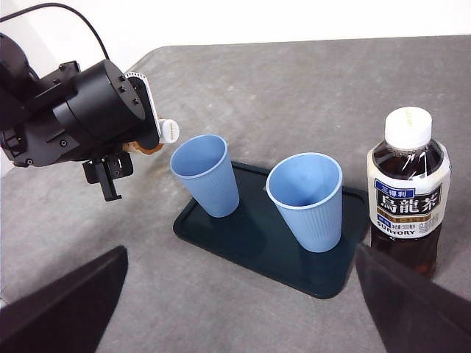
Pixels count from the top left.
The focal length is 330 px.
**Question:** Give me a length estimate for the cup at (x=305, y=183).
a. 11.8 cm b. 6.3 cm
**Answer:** a.

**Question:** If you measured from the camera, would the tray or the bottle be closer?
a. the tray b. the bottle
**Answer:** b.

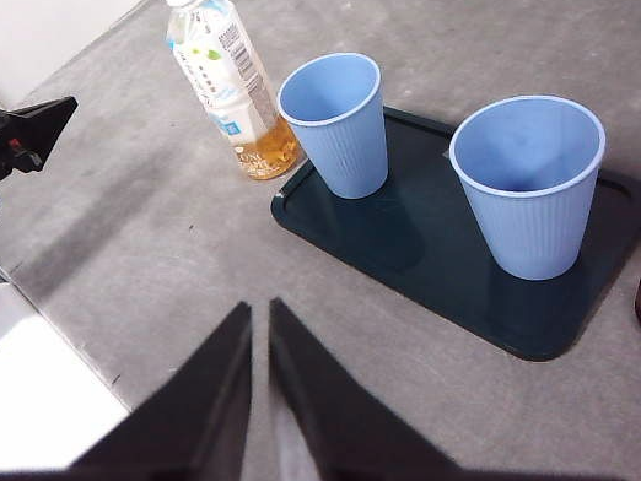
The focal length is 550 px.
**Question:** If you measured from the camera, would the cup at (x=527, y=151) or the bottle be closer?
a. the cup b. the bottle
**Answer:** a.

